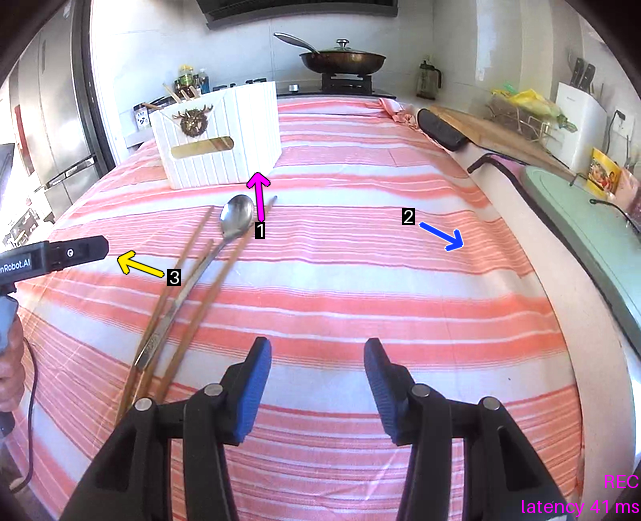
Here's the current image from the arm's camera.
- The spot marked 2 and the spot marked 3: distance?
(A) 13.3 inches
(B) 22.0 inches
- A
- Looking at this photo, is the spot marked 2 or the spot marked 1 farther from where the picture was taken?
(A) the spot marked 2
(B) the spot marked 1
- B
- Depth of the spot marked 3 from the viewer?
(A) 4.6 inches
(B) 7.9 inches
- B
